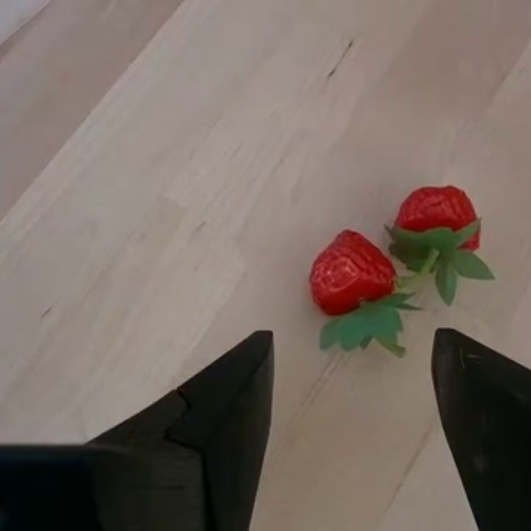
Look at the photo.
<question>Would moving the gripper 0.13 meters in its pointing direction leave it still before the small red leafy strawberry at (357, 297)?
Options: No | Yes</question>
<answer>No</answer>
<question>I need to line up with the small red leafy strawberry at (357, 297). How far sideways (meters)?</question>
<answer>0.010 meters right</answer>
